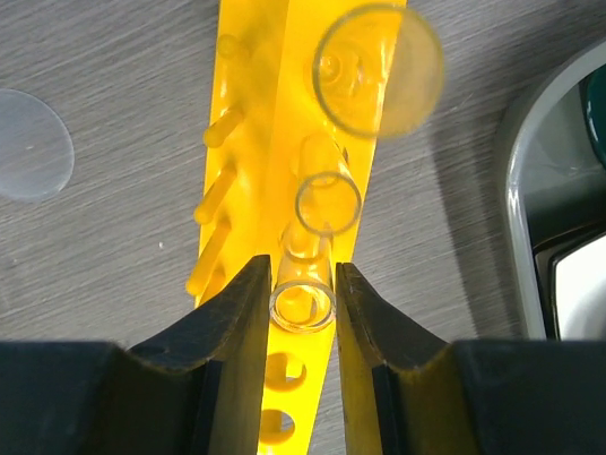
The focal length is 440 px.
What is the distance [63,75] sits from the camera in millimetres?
236

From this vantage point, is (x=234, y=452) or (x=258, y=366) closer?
(x=234, y=452)

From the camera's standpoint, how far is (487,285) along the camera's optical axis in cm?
28.4

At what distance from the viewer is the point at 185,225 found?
0.268 m

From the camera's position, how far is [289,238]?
0.152 m

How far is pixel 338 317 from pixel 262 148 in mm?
106

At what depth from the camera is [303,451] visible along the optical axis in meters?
0.186

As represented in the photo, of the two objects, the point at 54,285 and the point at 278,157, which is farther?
the point at 54,285

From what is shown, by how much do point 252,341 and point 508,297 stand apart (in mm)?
237

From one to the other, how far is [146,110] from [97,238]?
0.281ft

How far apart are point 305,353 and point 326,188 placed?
0.213ft

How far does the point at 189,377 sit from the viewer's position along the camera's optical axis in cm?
5.0

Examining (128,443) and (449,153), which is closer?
(128,443)

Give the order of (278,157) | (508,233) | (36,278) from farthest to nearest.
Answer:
(36,278)
(508,233)
(278,157)

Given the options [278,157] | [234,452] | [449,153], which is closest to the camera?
[234,452]

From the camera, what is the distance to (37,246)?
0.894 feet

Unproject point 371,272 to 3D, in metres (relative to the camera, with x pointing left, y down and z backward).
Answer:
(-0.043, 0.028, -0.280)

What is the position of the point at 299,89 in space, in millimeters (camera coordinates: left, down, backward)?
(1, -44, -142)

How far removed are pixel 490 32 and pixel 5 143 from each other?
0.897 feet

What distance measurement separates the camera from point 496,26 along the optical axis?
227 millimetres

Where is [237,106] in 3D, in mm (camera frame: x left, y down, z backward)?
(30, -56, -204)

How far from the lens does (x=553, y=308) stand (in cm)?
24.6

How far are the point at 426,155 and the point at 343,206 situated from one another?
0.127 m
